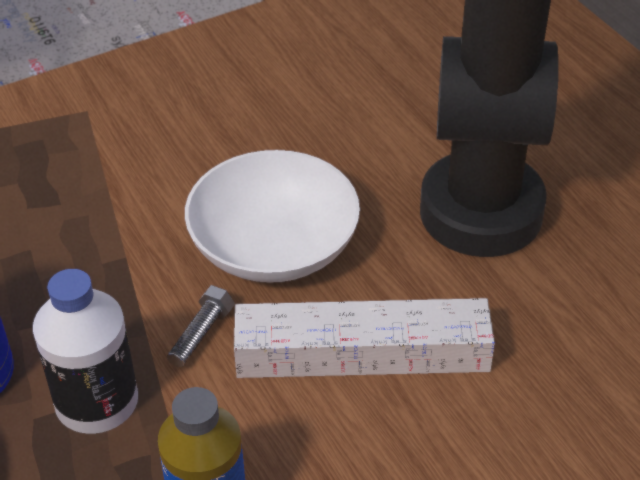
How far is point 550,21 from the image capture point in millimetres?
1283

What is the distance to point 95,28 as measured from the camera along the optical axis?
256.5 cm

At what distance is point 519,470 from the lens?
35.22 inches

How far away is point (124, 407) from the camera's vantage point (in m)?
0.919

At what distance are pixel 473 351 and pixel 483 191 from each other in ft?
0.492

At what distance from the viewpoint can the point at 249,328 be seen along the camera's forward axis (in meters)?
0.944

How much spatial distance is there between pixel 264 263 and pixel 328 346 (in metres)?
0.134

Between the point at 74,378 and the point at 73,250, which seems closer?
the point at 74,378

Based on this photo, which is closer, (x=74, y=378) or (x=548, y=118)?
(x=74, y=378)

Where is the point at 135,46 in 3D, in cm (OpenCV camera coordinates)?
(-19.2, -20.1, 126.0)

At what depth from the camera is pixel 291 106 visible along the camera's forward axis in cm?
119.0

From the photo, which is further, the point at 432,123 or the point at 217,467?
the point at 432,123

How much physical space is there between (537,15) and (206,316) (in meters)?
0.350

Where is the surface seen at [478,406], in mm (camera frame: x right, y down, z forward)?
(122, 129, 935)

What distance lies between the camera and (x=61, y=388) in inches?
34.89

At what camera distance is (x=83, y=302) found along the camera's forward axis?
0.846 metres

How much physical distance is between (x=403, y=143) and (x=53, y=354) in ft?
1.419
